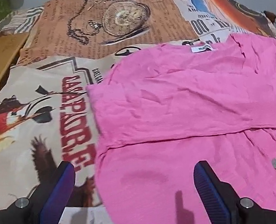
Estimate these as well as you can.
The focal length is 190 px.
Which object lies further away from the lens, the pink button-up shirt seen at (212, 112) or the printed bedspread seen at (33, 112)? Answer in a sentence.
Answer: Of the two, the pink button-up shirt seen at (212, 112) and the printed bedspread seen at (33, 112), the farther is the printed bedspread.
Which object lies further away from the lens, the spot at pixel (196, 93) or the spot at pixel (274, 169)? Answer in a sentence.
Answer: Of the two, the spot at pixel (196, 93) and the spot at pixel (274, 169), the farther is the spot at pixel (196, 93).
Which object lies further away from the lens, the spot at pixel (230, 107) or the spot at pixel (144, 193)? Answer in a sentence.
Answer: Of the two, the spot at pixel (230, 107) and the spot at pixel (144, 193), the farther is the spot at pixel (230, 107).
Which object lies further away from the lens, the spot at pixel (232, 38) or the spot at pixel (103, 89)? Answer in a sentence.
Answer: Of the two, the spot at pixel (232, 38) and the spot at pixel (103, 89), the farther is the spot at pixel (232, 38).
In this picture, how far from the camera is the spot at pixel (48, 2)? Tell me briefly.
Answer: The camera depth at the spot at pixel (48, 2) is 51.2cm.
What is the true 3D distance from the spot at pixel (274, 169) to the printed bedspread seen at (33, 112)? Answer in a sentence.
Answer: The distance separating the spot at pixel (274, 169) and the printed bedspread seen at (33, 112) is roughly 32.1cm.
